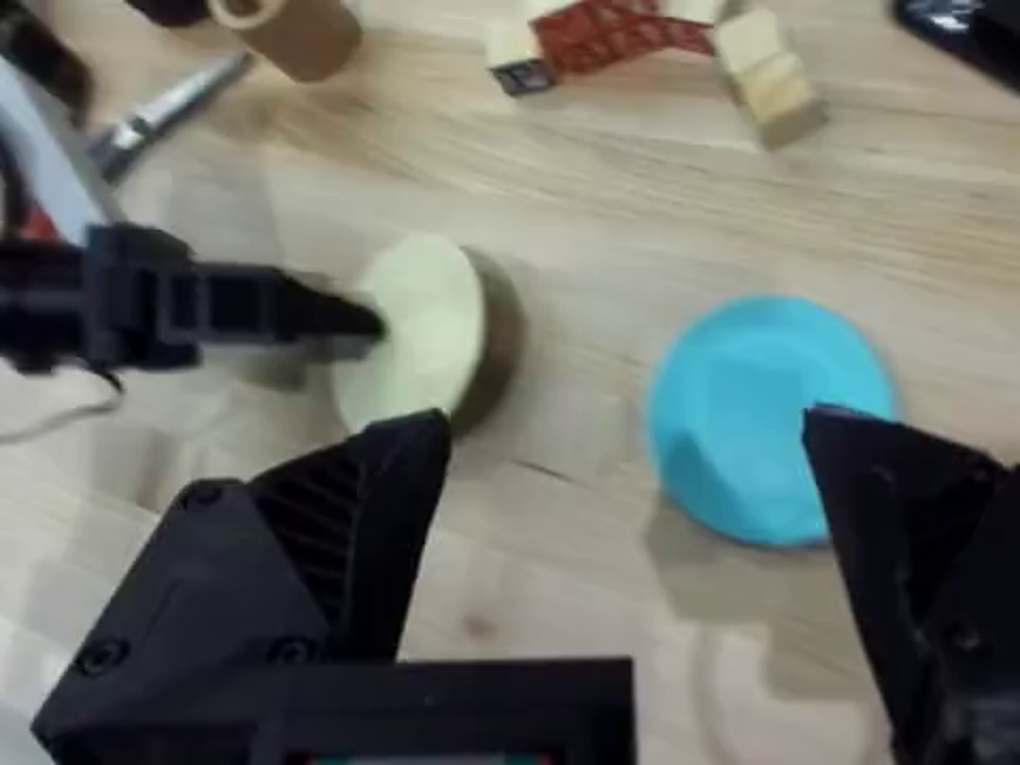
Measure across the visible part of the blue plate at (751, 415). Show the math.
Physical size ≈ 11.6 cm
Edges: (700, 524), (826, 309)
Size in pixels = √((826 − 700)² + (524 − 309)²) = 249 px
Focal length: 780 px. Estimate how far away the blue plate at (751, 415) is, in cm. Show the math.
Depth = focal length × physical size ÷ size in pixels = 780 × 11.6 ÷ 249 = 36.3 cm
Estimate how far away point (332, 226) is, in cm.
46.5
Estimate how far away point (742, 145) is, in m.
0.40
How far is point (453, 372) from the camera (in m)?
0.40
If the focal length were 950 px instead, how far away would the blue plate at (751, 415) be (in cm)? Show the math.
Depth = focal length × physical size ÷ size in pixels = 950 × 11.6 ÷ 249 = 44.3 cm
